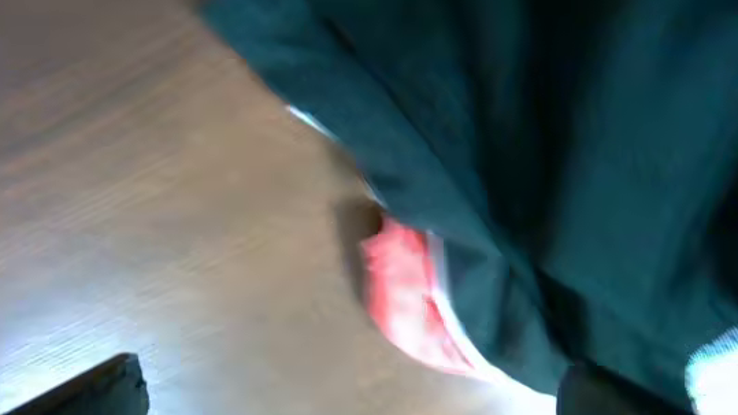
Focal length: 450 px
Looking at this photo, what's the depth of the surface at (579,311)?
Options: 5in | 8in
8in
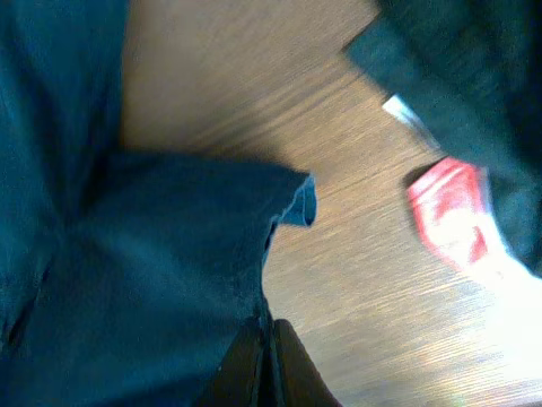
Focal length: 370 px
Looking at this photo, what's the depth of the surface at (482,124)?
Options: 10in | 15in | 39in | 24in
10in
